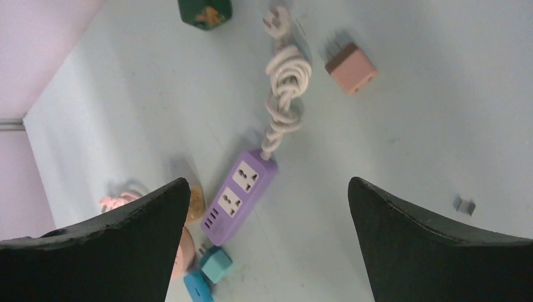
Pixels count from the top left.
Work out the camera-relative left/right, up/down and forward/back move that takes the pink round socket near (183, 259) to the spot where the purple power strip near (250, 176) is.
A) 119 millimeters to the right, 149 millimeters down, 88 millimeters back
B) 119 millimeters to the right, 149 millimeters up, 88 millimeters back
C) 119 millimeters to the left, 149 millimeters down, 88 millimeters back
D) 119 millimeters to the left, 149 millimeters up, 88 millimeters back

B

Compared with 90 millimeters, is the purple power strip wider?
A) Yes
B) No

B

